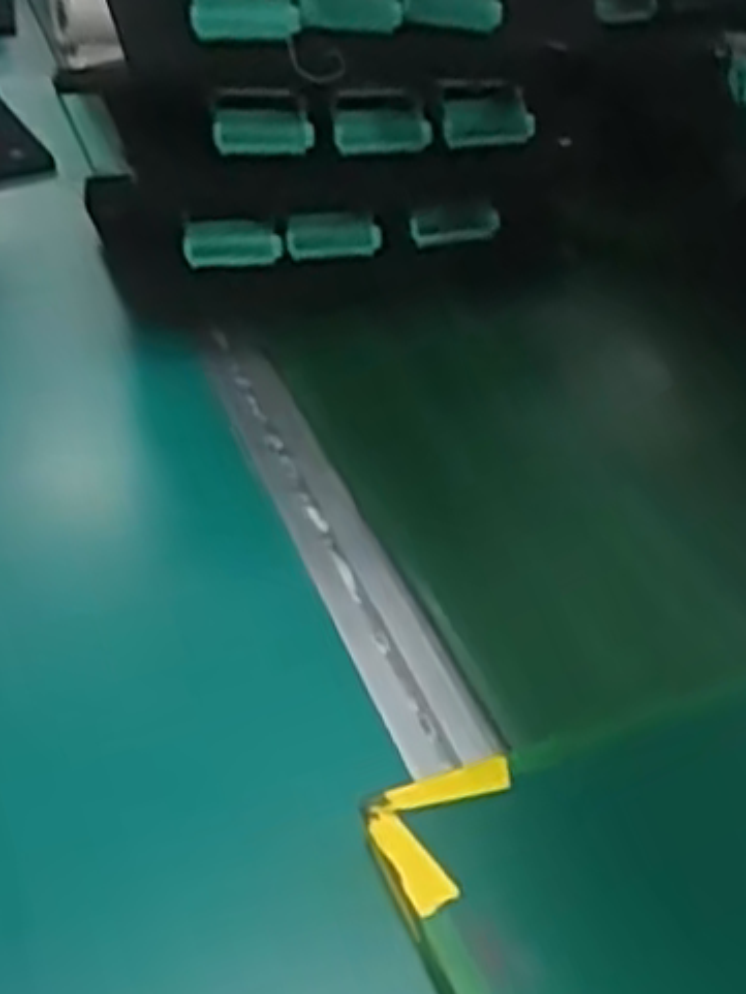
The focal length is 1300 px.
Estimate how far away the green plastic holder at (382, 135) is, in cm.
93.3
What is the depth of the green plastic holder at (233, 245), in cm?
94.4
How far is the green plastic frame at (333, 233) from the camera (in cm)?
96.1
